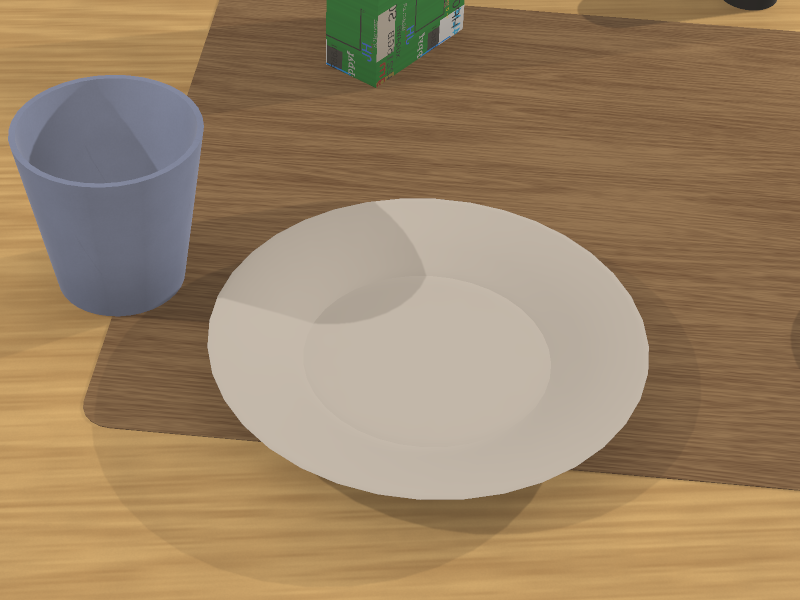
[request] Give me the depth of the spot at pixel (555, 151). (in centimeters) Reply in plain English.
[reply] Approximately 88.9 cm.
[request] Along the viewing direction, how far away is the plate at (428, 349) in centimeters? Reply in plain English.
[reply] 75.8 cm.
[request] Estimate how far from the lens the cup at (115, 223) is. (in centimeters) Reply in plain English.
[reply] The depth is 72.4 cm.
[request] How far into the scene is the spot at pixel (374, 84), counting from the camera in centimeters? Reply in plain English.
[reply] I'd estimate 92.8 cm.
